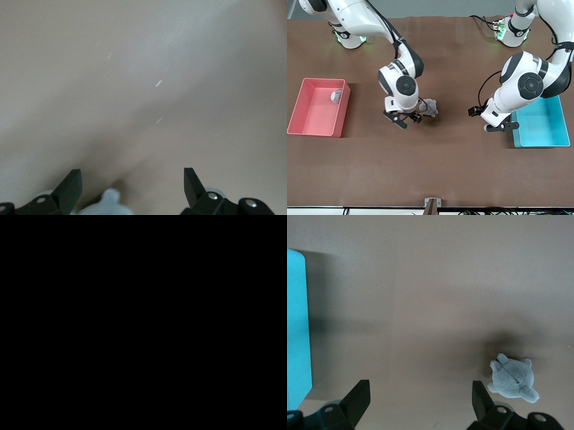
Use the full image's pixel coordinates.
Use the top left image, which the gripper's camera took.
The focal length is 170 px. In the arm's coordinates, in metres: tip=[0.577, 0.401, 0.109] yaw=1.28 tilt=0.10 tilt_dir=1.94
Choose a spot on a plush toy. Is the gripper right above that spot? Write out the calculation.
Plush toy: at (107, 202)
Where the gripper would land: (131, 142)
Offset right in the picture ≈ -0.038 m
Offset up in the picture ≈ -0.086 m
Picture right, in the arm's axes = (cos(yaw), sin(yaw)) = (cos(1.28), sin(1.28)) = (0.287, 0.958)
Picture up, in the arm's axes = (-sin(yaw), cos(yaw)) = (-0.958, 0.287)
Move = offset right × picture right + offset up × picture up = -0.038 × (0.287, 0.958) + (-0.086) × (-0.958, 0.287) = (0.071, -0.061) m
Goal = tip + move = (0.577, 0.401) + (0.071, -0.061) = (0.648, 0.340) m
Length of the move = √(0.071² + (-0.061)²) = 0.094 m
Lined up (within 0.02 m)? 0.094 ≥ 0.02, so no
